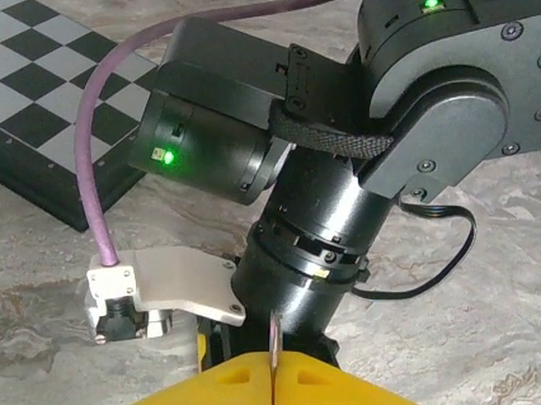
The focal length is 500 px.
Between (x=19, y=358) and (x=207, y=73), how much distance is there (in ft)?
0.78

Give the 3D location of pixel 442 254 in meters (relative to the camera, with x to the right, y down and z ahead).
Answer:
(0.162, 0.049, 0.471)

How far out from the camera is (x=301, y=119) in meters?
0.19

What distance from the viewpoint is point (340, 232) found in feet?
0.74

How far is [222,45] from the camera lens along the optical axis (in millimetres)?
198

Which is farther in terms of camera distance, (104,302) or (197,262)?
(197,262)

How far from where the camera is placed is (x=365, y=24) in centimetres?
20.1

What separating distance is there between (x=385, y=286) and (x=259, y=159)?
0.26 meters

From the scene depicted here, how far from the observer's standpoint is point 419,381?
377 mm

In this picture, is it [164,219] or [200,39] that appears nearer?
[200,39]

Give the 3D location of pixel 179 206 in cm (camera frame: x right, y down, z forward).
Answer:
(-7.8, 0.3, 42.8)

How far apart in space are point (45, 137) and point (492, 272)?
412 millimetres

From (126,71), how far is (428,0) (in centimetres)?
34.8

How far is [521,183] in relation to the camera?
580 mm

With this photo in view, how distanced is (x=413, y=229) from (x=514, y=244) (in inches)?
4.45

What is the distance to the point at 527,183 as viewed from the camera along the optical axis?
0.58m

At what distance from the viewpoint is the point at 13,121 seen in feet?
1.27

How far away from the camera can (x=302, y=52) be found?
21.8 cm

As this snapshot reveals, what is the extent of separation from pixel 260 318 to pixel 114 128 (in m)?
0.24

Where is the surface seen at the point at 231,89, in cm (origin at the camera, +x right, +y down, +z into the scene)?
(-1.5, -4.3, 18.9)

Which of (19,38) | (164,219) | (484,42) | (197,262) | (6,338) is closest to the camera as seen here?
(484,42)

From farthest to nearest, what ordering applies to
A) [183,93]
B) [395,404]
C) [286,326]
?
[286,326] → [183,93] → [395,404]

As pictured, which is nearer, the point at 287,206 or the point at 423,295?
the point at 287,206
